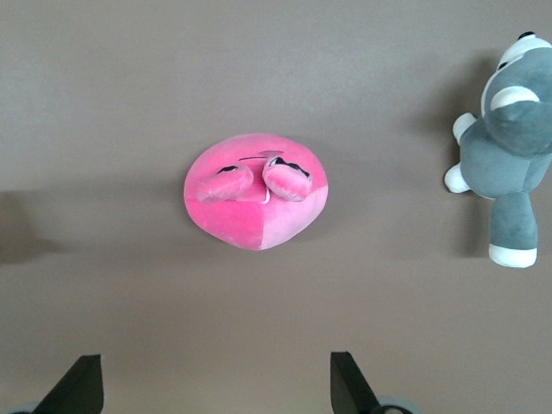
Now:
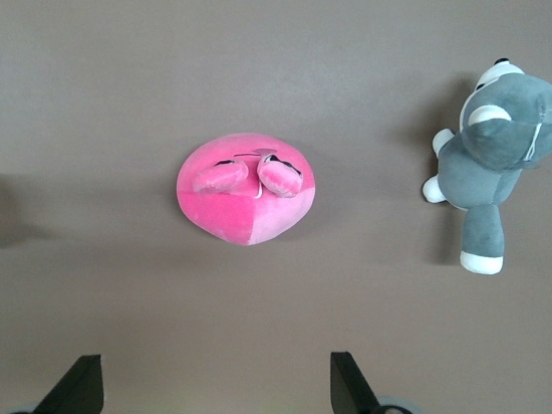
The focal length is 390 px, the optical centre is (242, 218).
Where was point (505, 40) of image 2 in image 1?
[530, 11]
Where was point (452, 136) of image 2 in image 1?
[473, 120]
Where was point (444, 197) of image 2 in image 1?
[468, 187]
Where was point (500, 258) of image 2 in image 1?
[533, 250]
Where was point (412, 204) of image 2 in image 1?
[434, 195]
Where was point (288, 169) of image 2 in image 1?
[295, 172]
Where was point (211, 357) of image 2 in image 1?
[232, 362]
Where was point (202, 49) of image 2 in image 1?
[201, 49]
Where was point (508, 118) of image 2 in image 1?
[535, 99]
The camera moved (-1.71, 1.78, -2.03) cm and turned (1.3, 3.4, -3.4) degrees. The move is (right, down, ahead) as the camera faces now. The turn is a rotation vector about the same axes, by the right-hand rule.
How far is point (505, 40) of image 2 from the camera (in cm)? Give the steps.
In image 1: (530, 11)
Lens distortion: small
Without the rotation = (530, 11) rotated by (-1.3, -3.4, 3.4) degrees = (504, 46)
Parallax in y = 46 - 40 = 6 px, too small to triangulate
Depth ≈ 55.7 cm
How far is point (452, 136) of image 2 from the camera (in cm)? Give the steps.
In image 1: (473, 120)
Lens distortion: small
Without the rotation = (473, 120) rotated by (-1.3, -3.4, 3.4) degrees = (447, 145)
Parallax in y = 145 - 136 = 9 px, too small to triangulate
Depth ≈ 56.3 cm
